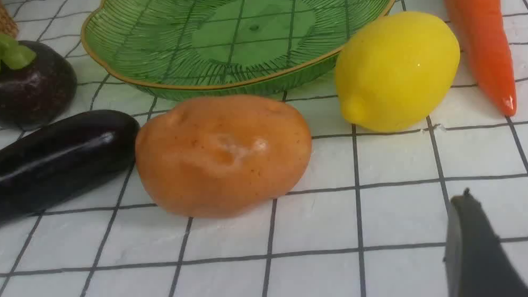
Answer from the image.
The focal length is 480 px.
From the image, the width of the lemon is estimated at 7.6 centimetres.
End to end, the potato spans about 9.1 centimetres.
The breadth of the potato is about 6.3 centimetres.
